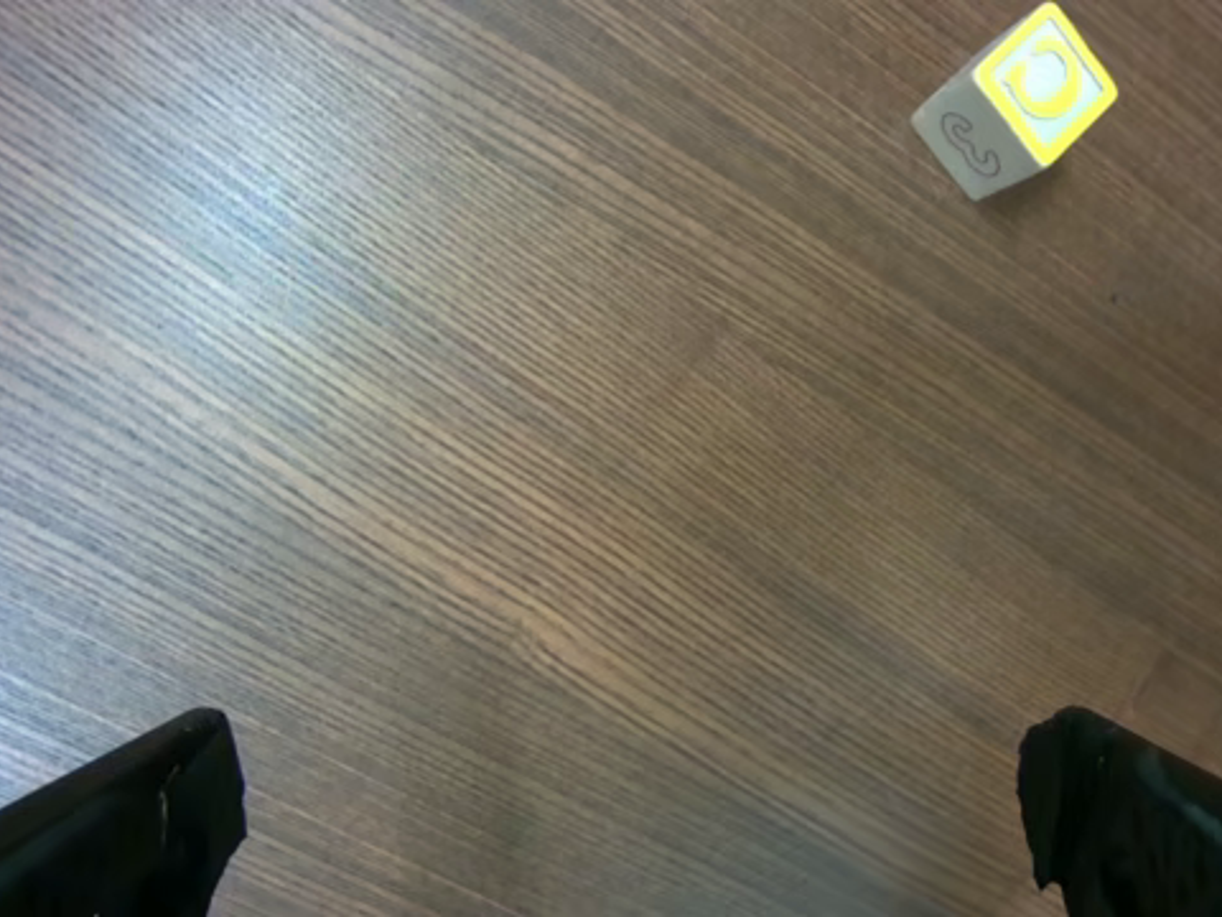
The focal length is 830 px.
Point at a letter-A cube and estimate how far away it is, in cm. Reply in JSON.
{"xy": [1032, 90], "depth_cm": 19.8}
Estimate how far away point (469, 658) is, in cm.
20.7
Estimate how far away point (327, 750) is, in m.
0.201
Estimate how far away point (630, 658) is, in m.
0.214
